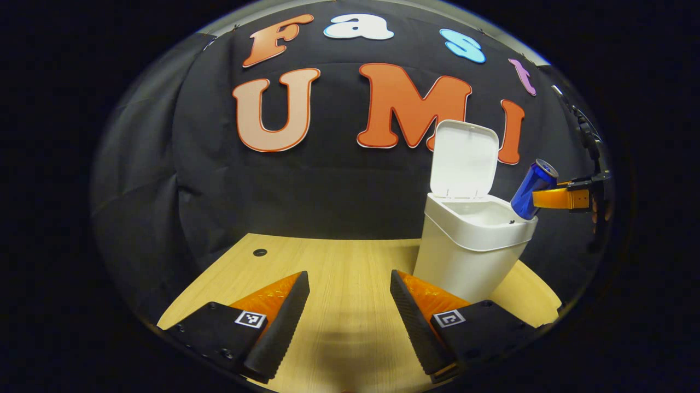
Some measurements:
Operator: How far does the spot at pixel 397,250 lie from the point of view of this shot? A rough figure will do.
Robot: 24 inches
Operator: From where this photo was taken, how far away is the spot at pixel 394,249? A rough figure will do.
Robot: 24 inches
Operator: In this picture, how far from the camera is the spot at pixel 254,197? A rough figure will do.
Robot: 21 inches
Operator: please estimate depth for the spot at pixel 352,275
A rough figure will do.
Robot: 19 inches
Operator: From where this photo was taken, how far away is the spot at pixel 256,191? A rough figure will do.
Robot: 21 inches
